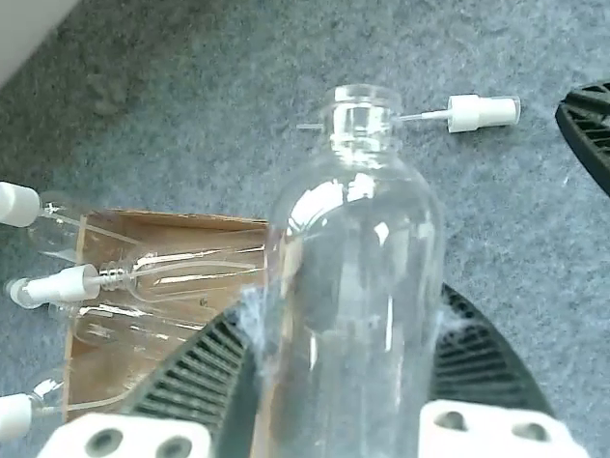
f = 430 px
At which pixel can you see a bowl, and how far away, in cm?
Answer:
Can't see any bowl
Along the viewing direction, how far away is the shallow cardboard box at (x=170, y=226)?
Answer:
33.6 centimetres
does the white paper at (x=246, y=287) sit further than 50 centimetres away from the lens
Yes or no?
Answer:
No white paper visible
